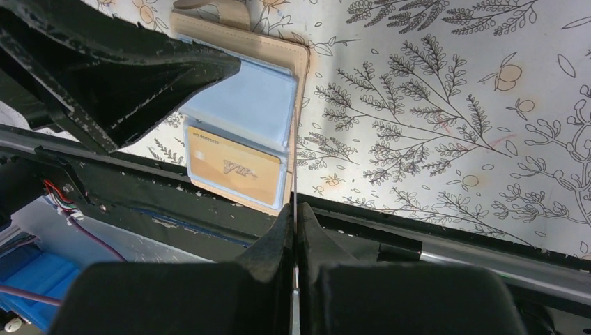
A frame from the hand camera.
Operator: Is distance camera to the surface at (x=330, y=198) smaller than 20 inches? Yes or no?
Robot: yes
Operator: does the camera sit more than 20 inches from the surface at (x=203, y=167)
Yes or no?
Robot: no
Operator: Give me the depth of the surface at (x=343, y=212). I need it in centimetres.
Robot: roughly 25.7 centimetres
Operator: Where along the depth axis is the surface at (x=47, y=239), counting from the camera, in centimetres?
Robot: roughly 67.5 centimetres
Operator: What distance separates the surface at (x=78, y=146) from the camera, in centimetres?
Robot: roughly 37.4 centimetres
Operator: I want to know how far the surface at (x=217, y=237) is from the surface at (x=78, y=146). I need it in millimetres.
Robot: roughly 211 millimetres
